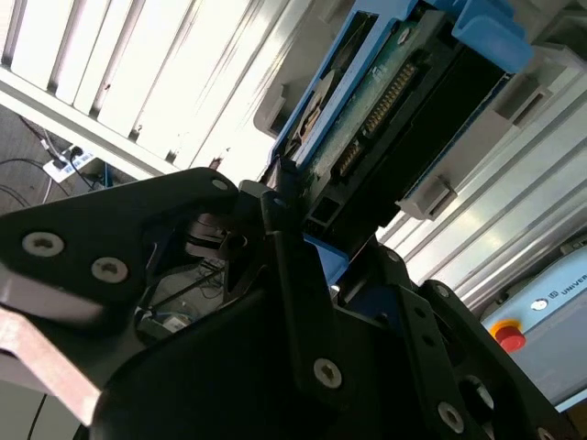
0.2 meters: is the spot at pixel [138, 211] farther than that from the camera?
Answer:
No
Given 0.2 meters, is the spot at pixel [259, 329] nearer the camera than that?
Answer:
Yes
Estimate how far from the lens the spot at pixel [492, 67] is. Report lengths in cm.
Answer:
9.5 centimeters
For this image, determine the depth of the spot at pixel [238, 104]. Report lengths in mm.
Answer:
337 millimeters
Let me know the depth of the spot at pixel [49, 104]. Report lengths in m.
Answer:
0.338 meters
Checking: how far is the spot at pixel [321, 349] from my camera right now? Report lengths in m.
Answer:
0.069 meters
